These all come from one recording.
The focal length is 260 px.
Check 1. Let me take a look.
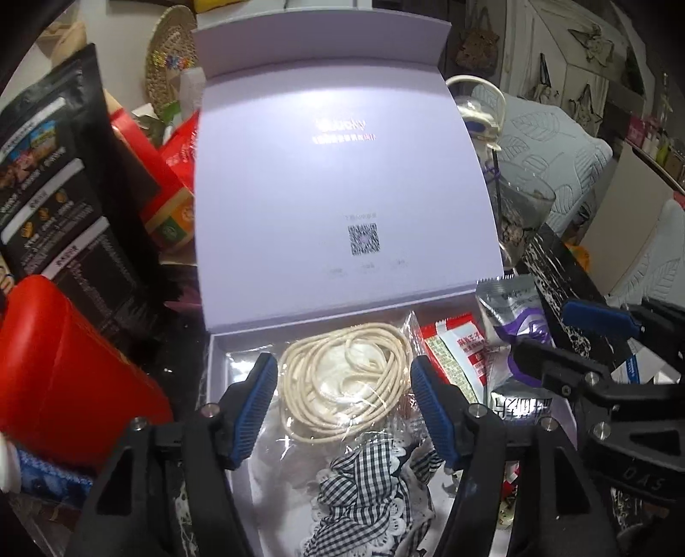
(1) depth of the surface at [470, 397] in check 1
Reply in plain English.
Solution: The camera is separated from the surface at [470, 397] in check 1 by 14.3 centimeters.
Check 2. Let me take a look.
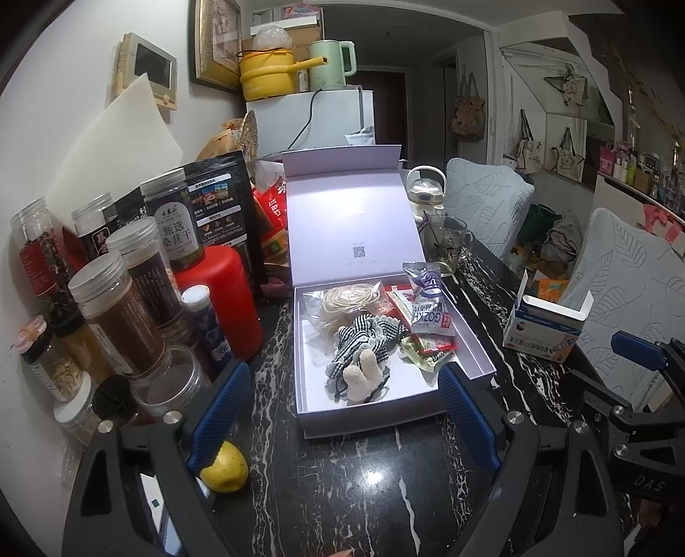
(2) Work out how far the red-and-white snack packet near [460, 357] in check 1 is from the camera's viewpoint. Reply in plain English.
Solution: Relative to the camera, the red-and-white snack packet near [460, 357] in check 1 sits at a depth of 16.0 centimeters.
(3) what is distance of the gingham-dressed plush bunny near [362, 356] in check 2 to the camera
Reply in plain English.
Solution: Looking through the camera, the gingham-dressed plush bunny near [362, 356] in check 2 is about 27.9 centimeters away.
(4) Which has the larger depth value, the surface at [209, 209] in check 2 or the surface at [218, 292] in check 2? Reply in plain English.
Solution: Seen from the camera, of the surface at [209, 209] in check 2 and the surface at [218, 292] in check 2 the further one is the surface at [209, 209] in check 2.
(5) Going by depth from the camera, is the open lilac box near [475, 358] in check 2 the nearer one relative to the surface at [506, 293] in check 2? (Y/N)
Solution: Y.
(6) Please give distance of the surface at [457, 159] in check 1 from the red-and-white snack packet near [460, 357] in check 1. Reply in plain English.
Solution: Straight-line distance, the surface at [457, 159] in check 1 to the red-and-white snack packet near [460, 357] in check 1: 15.0 centimeters.
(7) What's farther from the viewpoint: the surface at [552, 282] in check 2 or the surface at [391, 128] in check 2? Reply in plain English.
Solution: Between the surface at [391, 128] in check 2 and the surface at [552, 282] in check 2, the one that lies farther from the camera is the surface at [391, 128] in check 2.
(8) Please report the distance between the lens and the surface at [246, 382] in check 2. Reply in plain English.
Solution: The range from the camera to the surface at [246, 382] in check 2 is 11.1 centimeters.
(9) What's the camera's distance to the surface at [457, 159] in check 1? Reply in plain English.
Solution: The z-distance from the camera to the surface at [457, 159] in check 1 is 17.5 centimeters.
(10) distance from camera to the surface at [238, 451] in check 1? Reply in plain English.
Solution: The z-distance from the camera to the surface at [238, 451] in check 1 is 6.5 centimeters.
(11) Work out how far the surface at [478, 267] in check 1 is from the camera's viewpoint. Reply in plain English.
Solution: The surface at [478, 267] in check 1 lies at roughly 17.6 centimeters from the camera.
